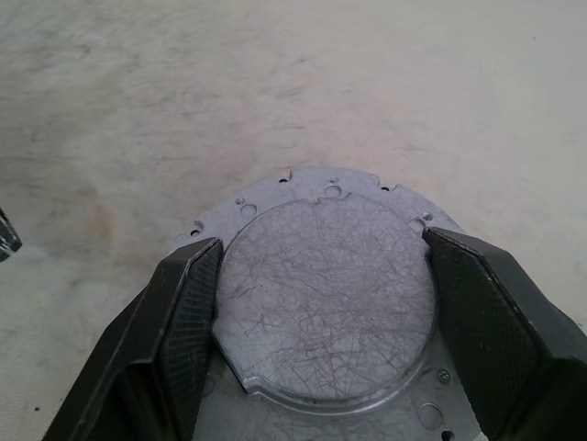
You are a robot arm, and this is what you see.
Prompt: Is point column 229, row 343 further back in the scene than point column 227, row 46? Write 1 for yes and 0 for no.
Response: 0

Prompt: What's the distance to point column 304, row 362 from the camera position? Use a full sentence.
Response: From where the picture was taken, point column 304, row 362 is about 79 mm away.

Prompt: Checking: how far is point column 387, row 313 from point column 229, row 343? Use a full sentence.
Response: The 3D distance between point column 387, row 313 and point column 229, row 343 comes to 38 mm.

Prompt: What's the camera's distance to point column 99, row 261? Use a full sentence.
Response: In camera coordinates, point column 99, row 261 has a depth of 120 mm.

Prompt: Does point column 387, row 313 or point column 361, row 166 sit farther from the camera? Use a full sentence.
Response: Of point column 387, row 313 and point column 361, row 166, the one with the larger depth is point column 361, row 166.

